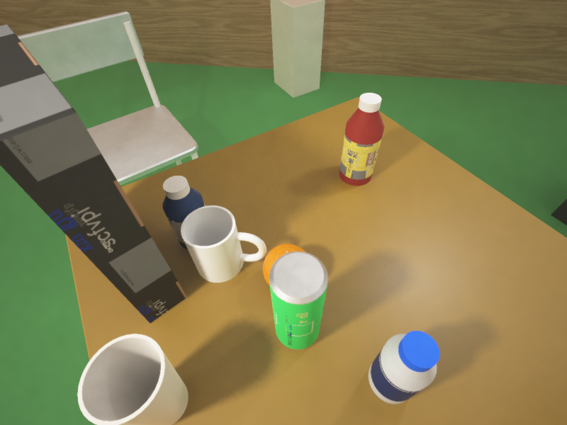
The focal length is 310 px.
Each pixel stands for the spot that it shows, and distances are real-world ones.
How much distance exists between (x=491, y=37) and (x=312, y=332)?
2740mm

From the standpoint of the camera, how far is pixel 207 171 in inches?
22.39

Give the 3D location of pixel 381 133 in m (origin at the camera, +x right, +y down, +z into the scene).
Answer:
(0.145, -0.117, 0.465)

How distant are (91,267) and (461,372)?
1.604 feet

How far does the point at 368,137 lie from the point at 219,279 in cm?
29.1

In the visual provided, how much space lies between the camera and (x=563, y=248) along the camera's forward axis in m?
0.445

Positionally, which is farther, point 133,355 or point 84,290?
point 84,290

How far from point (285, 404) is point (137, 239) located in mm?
228

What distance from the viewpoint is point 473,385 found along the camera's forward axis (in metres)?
0.338

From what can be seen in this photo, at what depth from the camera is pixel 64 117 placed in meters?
0.199

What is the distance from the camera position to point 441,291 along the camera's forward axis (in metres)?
0.409

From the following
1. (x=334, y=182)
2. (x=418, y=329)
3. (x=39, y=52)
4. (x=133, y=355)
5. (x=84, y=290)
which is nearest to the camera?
(x=133, y=355)

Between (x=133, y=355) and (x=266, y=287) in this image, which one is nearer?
(x=133, y=355)

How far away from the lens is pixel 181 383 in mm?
311

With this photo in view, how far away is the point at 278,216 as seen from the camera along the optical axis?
19.55 inches

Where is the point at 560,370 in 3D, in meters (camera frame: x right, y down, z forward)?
(0.305, 0.173, 0.346)

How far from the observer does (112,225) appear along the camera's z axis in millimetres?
270
